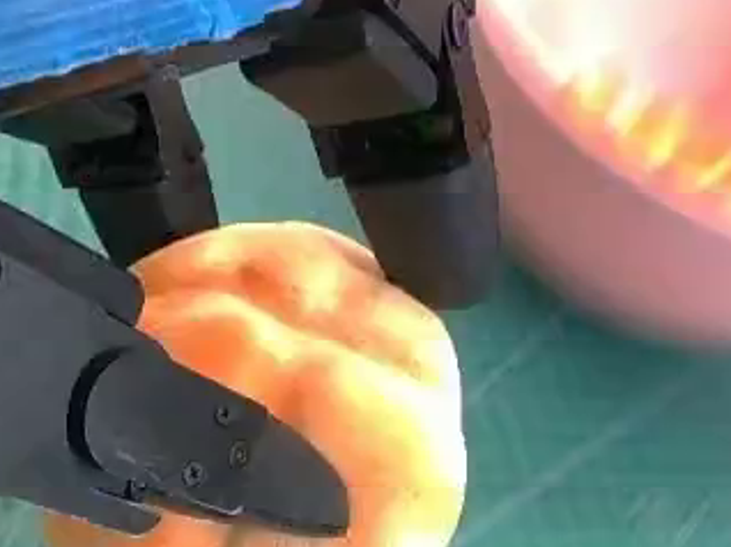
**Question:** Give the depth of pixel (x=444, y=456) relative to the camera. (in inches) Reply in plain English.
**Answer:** Its depth is about 5.0 in.

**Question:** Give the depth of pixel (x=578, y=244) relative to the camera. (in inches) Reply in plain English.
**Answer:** Its depth is about 12.2 in.

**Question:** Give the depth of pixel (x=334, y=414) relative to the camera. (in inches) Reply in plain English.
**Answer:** Its depth is about 4.8 in.

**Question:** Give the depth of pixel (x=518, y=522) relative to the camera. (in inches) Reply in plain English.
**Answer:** Its depth is about 11.1 in.

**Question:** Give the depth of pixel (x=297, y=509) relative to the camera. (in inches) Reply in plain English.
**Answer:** Its depth is about 4.4 in.

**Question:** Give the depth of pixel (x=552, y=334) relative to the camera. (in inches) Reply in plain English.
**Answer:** Its depth is about 13.4 in.

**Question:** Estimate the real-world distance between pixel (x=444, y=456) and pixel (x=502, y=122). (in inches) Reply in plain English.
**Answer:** Roughly 7.9 in.

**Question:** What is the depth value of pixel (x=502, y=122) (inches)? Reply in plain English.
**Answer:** Looks like 12.1 in.

